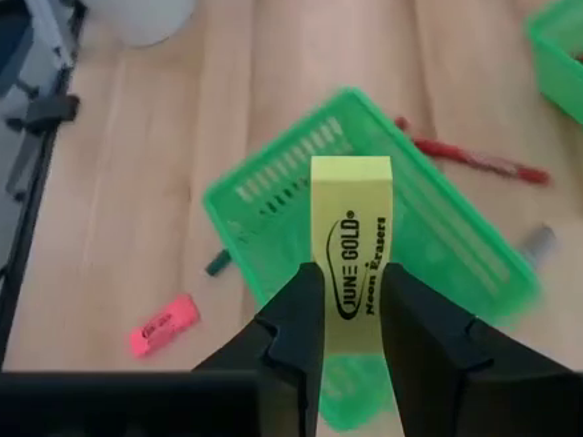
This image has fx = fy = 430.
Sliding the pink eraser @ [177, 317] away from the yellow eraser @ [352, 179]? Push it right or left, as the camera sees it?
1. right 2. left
2
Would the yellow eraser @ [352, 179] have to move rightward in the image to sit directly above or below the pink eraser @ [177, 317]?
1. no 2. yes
1
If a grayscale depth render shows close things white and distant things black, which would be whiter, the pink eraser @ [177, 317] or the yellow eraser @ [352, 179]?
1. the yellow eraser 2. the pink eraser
1
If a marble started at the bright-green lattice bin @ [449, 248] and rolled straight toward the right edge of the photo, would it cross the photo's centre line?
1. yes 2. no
2
